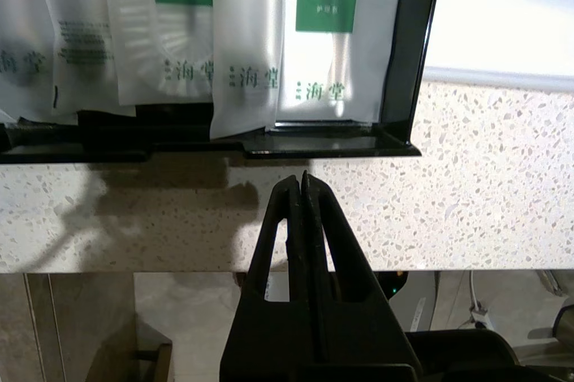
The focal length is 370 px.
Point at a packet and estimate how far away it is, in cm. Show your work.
Pixel: (160, 26)
Edges: (115, 52), (212, 50)
Size in pixels = √((212 − 115)² + (52 − 50)²) = 97 px
True size ≈ 4.2 cm
Depth = focal length × true size / size in pixels = 370 × 4.2 / 97 = 16.0 cm
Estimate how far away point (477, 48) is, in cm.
20.7
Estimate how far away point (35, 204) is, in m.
0.205
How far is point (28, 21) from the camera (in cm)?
15.3
